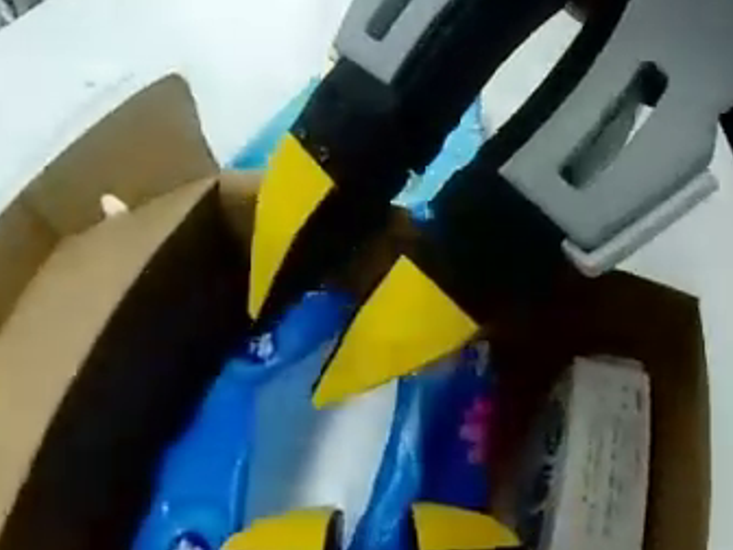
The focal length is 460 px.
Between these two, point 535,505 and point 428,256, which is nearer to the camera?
point 428,256

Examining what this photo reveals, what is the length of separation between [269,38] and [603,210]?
0.422m

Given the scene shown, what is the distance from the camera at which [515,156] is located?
74 mm

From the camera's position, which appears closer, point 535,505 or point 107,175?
point 535,505

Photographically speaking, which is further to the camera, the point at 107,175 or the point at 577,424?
the point at 107,175

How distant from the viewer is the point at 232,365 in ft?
0.462

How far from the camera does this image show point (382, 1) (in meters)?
0.088

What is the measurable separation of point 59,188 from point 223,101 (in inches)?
6.80

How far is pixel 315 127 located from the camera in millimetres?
97

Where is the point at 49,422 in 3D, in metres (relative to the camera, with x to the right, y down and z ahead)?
(-0.075, 0.033, 0.086)

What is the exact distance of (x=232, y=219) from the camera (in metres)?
0.142

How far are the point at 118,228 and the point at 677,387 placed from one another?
0.647 feet

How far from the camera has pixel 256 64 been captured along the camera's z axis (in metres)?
0.366

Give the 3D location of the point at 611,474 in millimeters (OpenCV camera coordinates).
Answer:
(65, 52, 101)

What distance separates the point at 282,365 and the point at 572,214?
3.73 inches

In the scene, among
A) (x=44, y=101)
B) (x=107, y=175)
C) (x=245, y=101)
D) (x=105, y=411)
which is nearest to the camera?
(x=105, y=411)

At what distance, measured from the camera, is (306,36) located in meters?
0.403

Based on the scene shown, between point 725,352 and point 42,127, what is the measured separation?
540 mm

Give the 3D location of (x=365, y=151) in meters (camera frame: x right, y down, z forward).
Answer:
(0.000, -0.026, 0.094)

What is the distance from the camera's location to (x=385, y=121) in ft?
0.301

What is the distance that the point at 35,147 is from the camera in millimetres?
311

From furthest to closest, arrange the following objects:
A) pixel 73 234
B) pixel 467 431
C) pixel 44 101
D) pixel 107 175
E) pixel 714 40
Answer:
pixel 44 101 → pixel 73 234 → pixel 107 175 → pixel 467 431 → pixel 714 40

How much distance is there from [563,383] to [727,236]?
0.238 m
